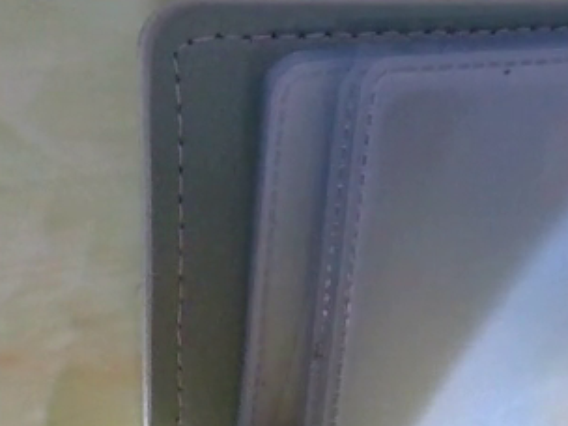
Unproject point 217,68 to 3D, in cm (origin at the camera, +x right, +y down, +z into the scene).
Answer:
(-0.7, -1.5, 7.6)

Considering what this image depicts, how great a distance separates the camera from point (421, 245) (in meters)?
0.086

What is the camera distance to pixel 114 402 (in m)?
0.086

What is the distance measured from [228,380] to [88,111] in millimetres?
37

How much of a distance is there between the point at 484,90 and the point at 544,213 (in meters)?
0.020

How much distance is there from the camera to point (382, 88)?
7.7 cm

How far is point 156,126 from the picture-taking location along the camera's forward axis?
7.6 centimetres

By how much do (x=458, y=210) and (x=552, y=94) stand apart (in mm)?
17

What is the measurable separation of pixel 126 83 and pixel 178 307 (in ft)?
0.086

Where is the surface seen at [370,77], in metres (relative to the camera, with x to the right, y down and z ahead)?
(0.009, -0.014, 0.076)

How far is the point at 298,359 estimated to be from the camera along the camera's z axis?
0.283 feet

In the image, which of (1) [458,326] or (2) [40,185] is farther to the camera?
(1) [458,326]

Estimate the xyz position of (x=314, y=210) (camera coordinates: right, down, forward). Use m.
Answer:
(0.003, 0.000, 0.080)

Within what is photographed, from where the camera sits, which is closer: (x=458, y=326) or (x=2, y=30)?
(x=2, y=30)

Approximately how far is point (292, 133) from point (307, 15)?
13mm

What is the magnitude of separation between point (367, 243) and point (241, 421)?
0.027 m

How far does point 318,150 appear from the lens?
77mm

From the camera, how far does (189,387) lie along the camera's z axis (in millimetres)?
88

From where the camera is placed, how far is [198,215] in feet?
0.264

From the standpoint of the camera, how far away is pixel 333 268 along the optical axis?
8.3 centimetres
